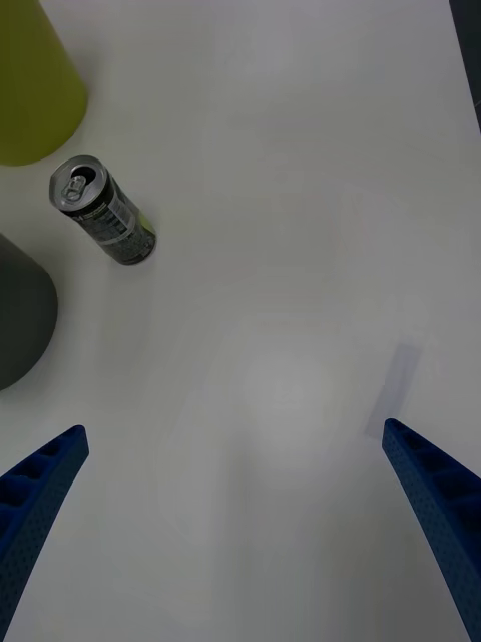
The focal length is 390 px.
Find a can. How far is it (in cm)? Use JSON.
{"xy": [87, 193], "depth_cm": 31.2}
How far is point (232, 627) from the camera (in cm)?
29.4
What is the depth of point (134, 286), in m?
0.397
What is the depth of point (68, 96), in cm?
45.2
